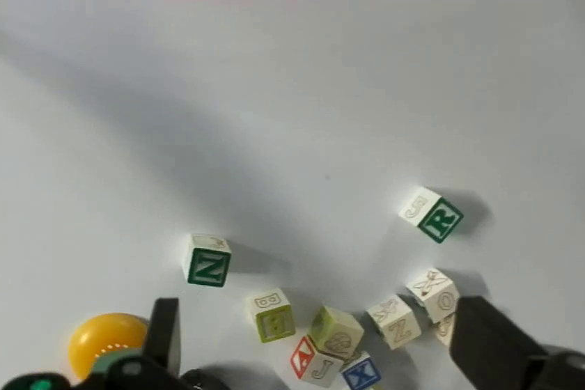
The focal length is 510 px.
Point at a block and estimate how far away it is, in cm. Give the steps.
Location: (338, 330)
Opposite edges: (312, 323), (359, 344)
Size in the image = √((359 − 312)² + (344 − 323)²) = 51 px
Actual size ≈ 4.3 cm
Depth = focal length × actual size ÷ size in the image = 510 × 4.3 ÷ 51 = 43.0 cm
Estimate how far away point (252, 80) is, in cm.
36.1
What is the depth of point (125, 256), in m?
0.395
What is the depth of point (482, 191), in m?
0.431
